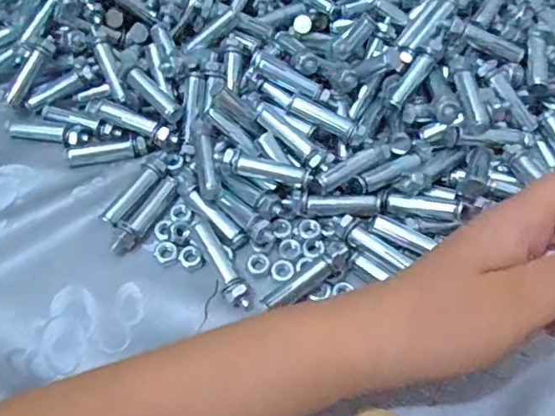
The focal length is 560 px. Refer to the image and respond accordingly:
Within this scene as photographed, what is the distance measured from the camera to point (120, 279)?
312 mm

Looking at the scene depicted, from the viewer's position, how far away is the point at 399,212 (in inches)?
13.12

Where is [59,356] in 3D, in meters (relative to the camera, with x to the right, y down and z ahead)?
(-0.113, 0.077, 0.291)

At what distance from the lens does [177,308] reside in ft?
1.003

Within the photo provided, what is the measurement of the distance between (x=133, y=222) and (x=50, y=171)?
0.226 feet

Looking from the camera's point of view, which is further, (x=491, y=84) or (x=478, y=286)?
(x=491, y=84)

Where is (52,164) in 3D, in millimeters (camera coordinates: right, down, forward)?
(-140, -27, 349)

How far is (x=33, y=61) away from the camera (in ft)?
1.214

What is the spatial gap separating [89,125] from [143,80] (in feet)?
0.149

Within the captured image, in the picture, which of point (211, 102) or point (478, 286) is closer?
point (478, 286)

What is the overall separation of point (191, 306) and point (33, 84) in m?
0.190

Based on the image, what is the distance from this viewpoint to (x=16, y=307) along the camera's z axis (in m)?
0.302

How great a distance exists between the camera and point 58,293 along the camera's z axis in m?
0.306

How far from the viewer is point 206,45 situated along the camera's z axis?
373 mm

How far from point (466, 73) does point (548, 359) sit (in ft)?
0.548

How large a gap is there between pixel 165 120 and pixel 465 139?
17.9 centimetres

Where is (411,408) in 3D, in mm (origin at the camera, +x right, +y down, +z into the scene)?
(67, 101, 281)

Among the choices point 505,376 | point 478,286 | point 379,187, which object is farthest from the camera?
point 379,187

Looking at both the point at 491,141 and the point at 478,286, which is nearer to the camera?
the point at 478,286

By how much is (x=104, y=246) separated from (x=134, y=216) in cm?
2.4

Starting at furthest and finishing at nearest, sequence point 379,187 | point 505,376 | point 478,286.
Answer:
point 379,187, point 505,376, point 478,286

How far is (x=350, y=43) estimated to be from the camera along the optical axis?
36.8 cm

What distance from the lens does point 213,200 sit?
330 mm
